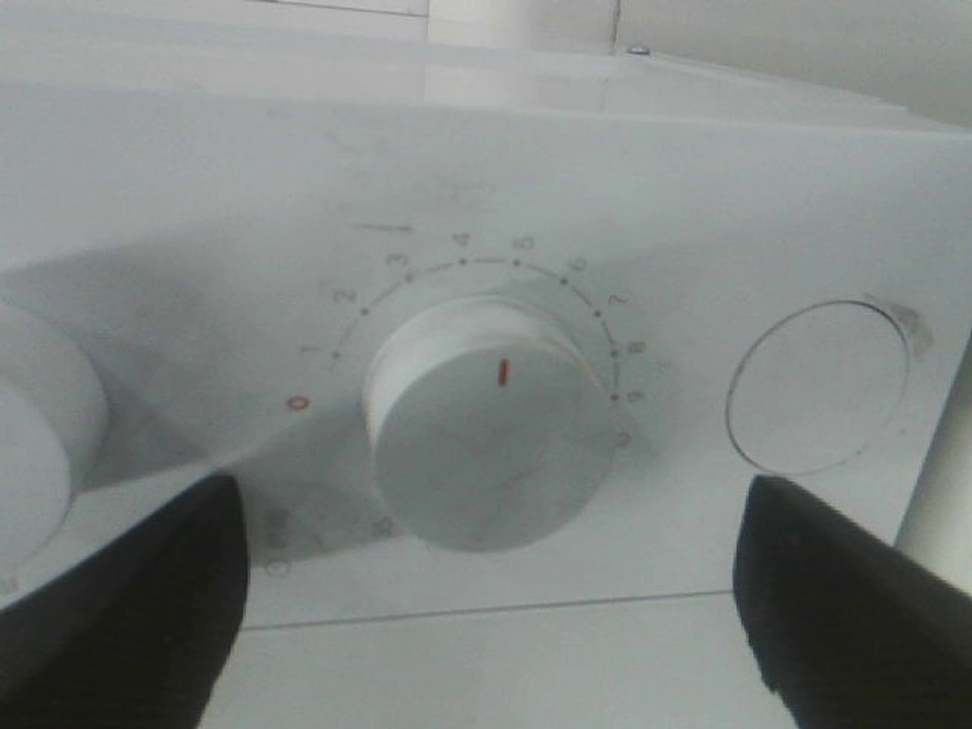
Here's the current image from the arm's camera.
[request] Across, is the round button near (820, 388) bigger than 2.2 in?
[reply] No
[request] Tell me how far it is between the white dial near (483, 441) and the round button near (820, 388).
[reply] 2.6 in
